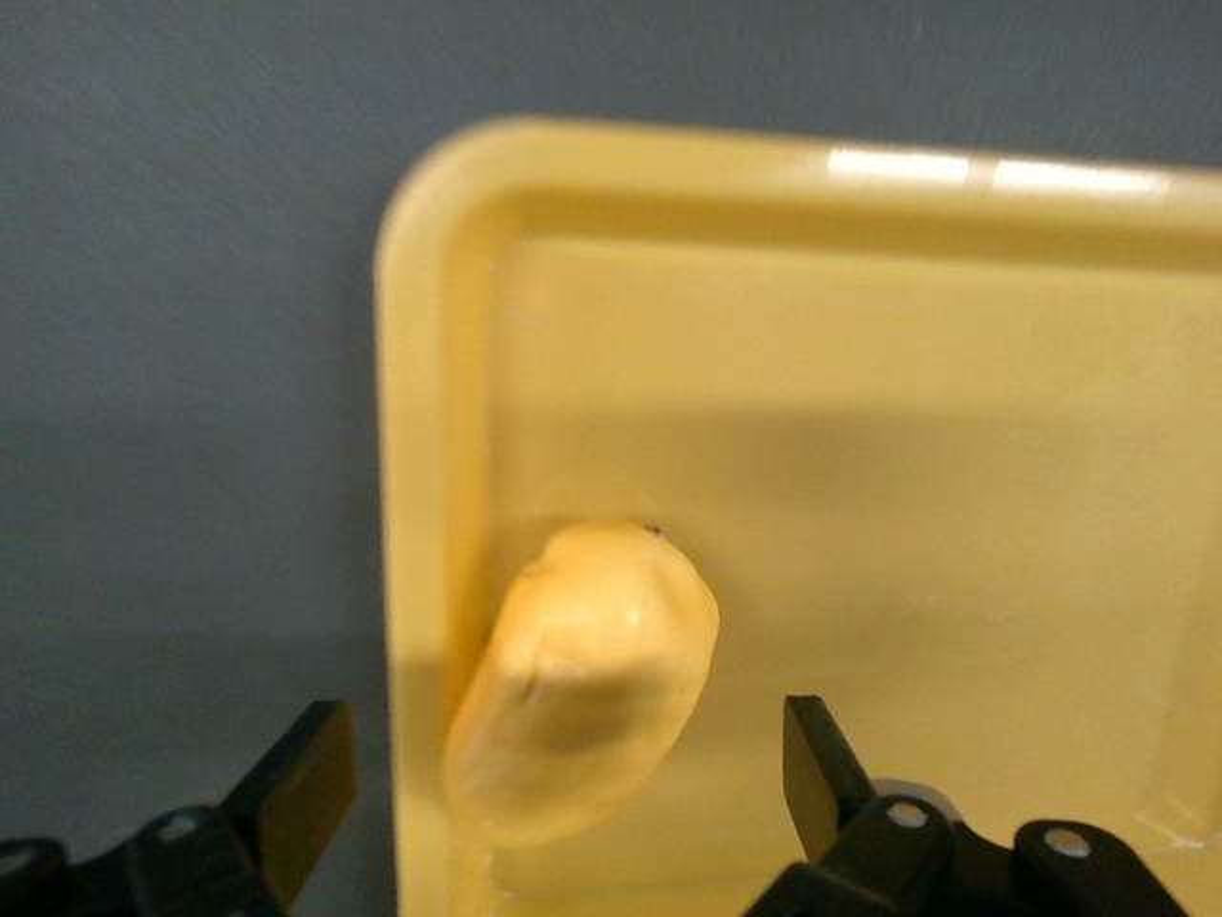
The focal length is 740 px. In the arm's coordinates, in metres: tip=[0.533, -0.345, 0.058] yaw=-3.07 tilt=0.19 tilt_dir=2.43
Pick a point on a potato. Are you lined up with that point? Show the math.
Potato: at (583, 681)
Spot straight below the gripper: (564, 697)
Error right in the picture ≈ 0.005 m
Error up in the picture ≈ 0.004 m
Picture right, in the arm's axes = (cos(yaw), sin(yaw)) = (cos(-3.07), sin(-3.07)) = (-0.997, -0.072)
Picture up, in the arm's axes = (-sin(yaw), cos(yaw)) = (0.072, -0.997)
Move = error right · picture right + error up · picture up = 0.005 · (-0.997, -0.072) + 0.004 · (0.072, -0.997) = (-0.005, -0.004) m
New position = tip + move = (0.533, -0.345) + (-0.005, -0.004) = (0.528, -0.349) m
Length of the move = √((-0.005)² + (-0.004)²) = 0.006 m
Lined up (within 0.02 m)? 0.006 < 0.02, so yes
